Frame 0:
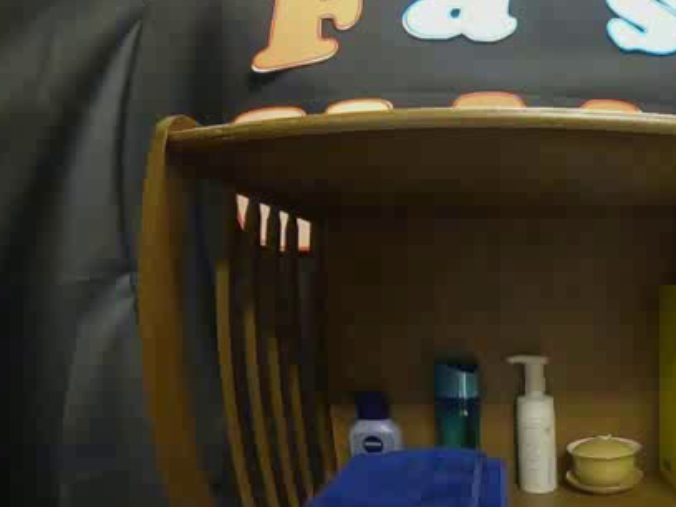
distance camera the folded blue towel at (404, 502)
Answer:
16.9 inches
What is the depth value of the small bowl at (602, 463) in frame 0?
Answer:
19.6 inches
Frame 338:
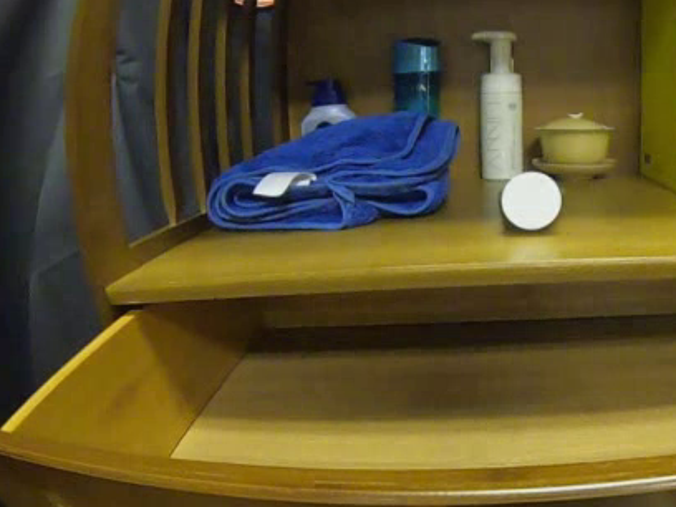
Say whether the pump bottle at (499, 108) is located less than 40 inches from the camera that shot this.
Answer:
yep
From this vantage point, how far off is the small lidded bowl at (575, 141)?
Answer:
19.3 inches
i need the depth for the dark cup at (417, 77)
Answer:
21.9 inches
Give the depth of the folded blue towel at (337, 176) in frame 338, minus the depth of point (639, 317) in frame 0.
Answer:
-7.0 inches
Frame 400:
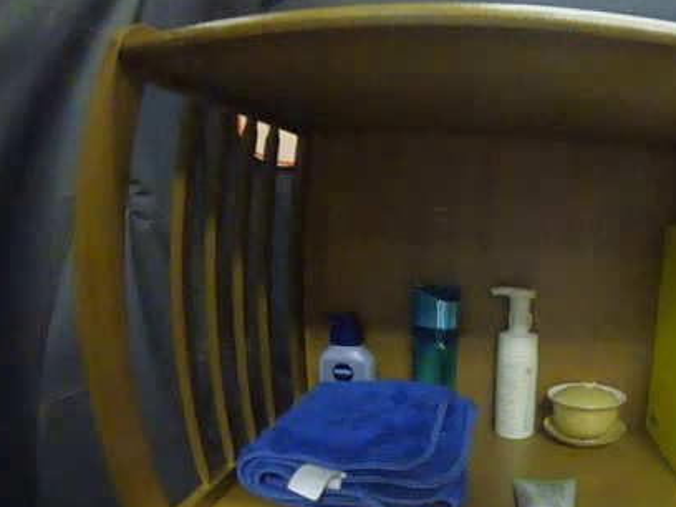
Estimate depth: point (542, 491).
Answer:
15.0 inches
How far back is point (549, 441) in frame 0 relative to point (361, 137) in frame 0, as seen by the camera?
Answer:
7.9 inches
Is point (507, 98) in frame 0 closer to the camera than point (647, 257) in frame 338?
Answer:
nope
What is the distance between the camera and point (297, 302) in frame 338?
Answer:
20.3 inches
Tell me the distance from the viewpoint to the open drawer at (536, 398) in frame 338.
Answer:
13.3 inches
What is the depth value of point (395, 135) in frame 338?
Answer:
17.2 inches
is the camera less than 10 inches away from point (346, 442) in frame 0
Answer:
nope
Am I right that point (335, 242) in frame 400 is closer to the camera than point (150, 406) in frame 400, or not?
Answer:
yep
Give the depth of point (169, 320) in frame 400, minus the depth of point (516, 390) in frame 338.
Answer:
27.7 inches
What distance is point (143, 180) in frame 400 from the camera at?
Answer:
42.5 inches
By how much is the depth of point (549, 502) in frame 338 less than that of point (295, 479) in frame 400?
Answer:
11.0 inches
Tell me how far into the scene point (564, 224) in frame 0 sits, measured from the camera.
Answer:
24.5 inches
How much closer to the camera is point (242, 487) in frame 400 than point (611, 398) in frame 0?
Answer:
5.0 inches
